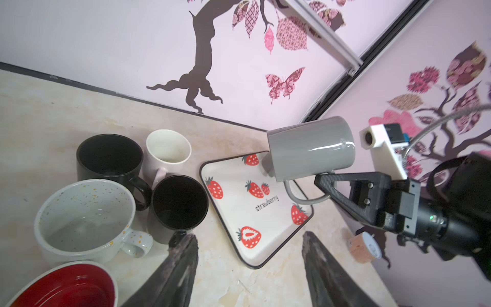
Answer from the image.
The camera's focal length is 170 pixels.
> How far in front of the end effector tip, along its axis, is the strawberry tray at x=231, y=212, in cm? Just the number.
24.8
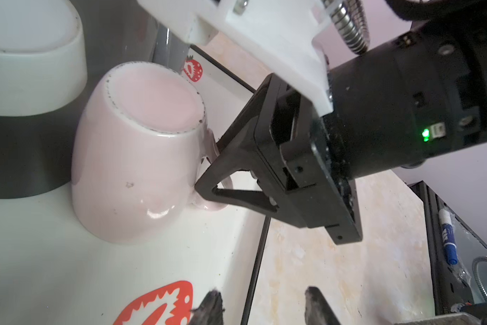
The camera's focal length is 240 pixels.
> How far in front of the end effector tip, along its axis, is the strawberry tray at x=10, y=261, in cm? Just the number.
4.3
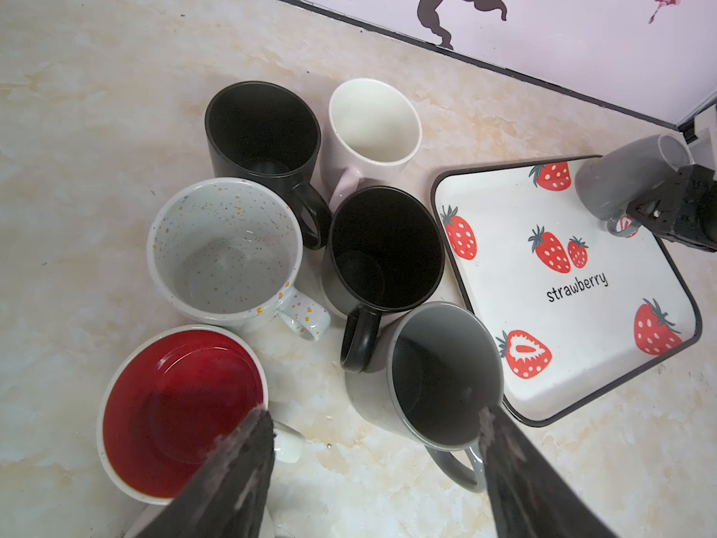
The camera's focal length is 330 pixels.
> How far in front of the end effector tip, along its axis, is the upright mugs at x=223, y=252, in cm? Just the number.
19.0
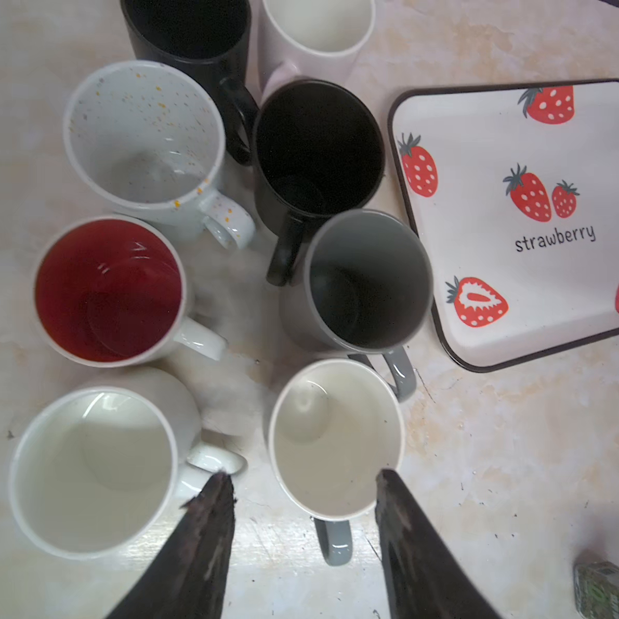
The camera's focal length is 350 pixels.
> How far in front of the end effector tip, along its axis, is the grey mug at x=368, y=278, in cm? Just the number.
19.5
